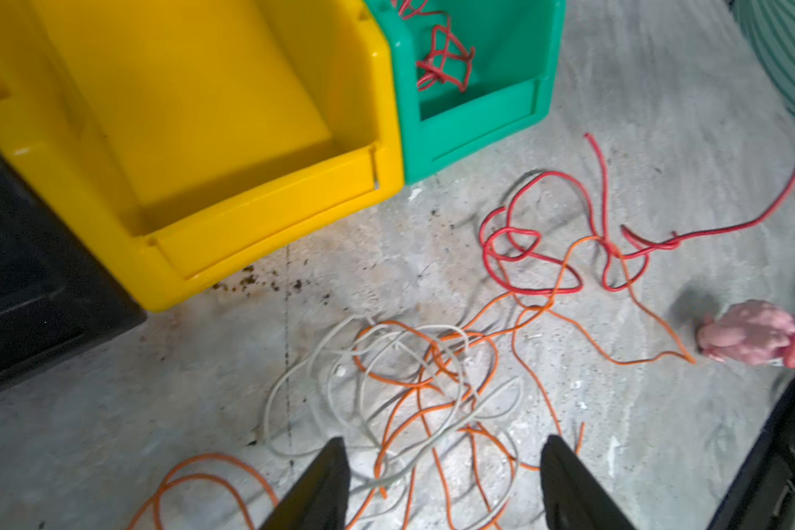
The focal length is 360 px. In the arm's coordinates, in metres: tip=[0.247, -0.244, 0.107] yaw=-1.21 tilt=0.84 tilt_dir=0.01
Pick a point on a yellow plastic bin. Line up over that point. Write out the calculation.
Yellow plastic bin: pixel (172, 60)
Going straight down, the gripper lands at: (370, 412)
Error right in the picture ≈ -0.114 m
Error up in the picture ≈ 0.164 m
Picture right, in the arm's axes = (cos(yaw), sin(yaw)) = (cos(-1.21), sin(-1.21)) = (0.353, -0.936)
Picture up, in the arm's axes = (-sin(yaw), cos(yaw)) = (0.936, 0.353)
Move = error right × picture right + error up × picture up = -0.114 × (0.353, -0.936) + 0.164 × (0.936, 0.353) = (0.113, 0.165) m
Target = tip + move = (0.247, -0.244) + (0.113, 0.165) = (0.360, -0.079) m
Length of the move = √(0.113² + 0.165²) = 0.200 m
Lined up before the move (within 0.02 m)? 0.200 ≥ 0.02, so no
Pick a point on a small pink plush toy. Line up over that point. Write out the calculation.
Small pink plush toy: pixel (755, 335)
Going straight down, the gripper lands at: (370, 412)
Error right in the picture ≈ 0.248 m
Error up in the picture ≈ 0.038 m
Picture right, in the arm's axes = (cos(yaw), sin(yaw)) = (cos(-1.21), sin(-1.21)) = (0.353, -0.936)
Picture up, in the arm's axes = (-sin(yaw), cos(yaw)) = (0.936, 0.353)
Move = error right × picture right + error up × picture up = 0.248 × (0.353, -0.936) + 0.038 × (0.936, 0.353) = (0.123, -0.219) m
Target = tip + move = (0.247, -0.244) + (0.123, -0.219) = (0.370, -0.463) m
Length of the move = √(0.123² + (-0.219)²) = 0.251 m
Lined up before the move (within 0.02 m)? 0.251 ≥ 0.02, so no
